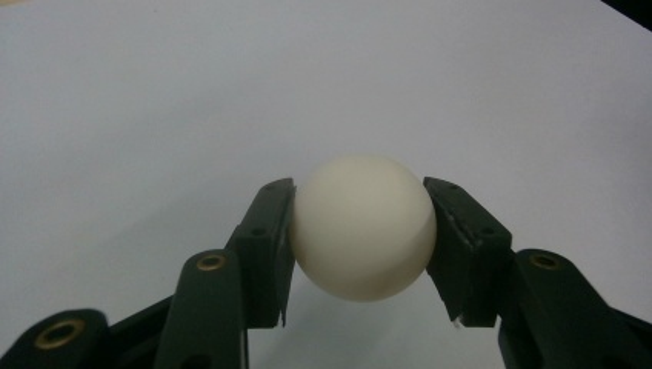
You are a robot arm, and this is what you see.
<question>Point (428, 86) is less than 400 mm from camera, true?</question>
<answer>Yes.</answer>
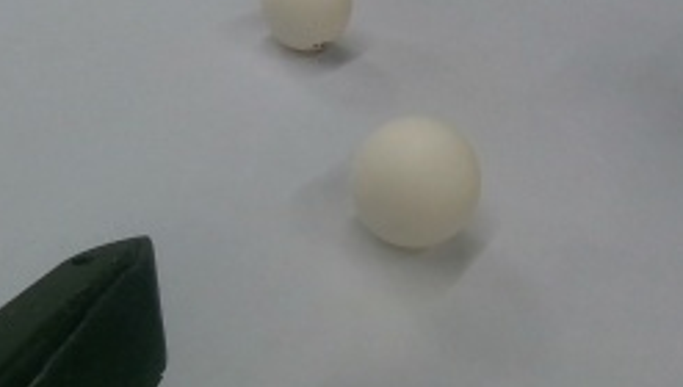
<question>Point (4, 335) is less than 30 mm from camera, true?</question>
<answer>No.</answer>
